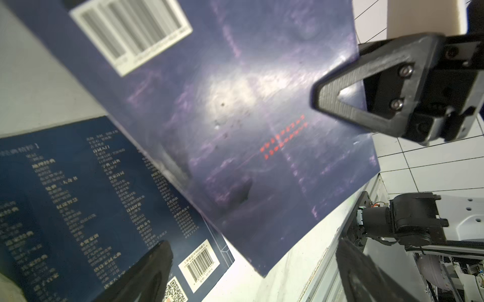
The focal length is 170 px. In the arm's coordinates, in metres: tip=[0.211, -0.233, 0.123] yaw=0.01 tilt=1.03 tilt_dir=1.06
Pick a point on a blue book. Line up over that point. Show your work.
Blue book: at (202, 74)
Where the gripper would land: (186, 237)
Offset right in the image ≈ -0.046 m (measured in the arm's xy plane; from this camera angle, the point appears right of the landing spot)
Offset up in the image ≈ 0.073 m
Image right, in the arm's axes = (cos(yaw), sin(yaw)) = (cos(0.01), sin(0.01)) = (1.000, 0.010)
Image up, in the arm's axes = (-sin(yaw), cos(yaw)) = (-0.010, 1.000)
Move = offset right × image right + offset up × image up = -0.046 × (1.000, 0.010) + 0.073 × (-0.010, 1.000) = (-0.047, 0.073) m
Goal = tip + move = (0.211, -0.233) + (-0.047, 0.073) = (0.164, -0.160) m
Length of the move = √((-0.047)² + 0.073²) = 0.087 m
Lined up before moving (within 0.02 m)? 0.087 ≥ 0.02, so no
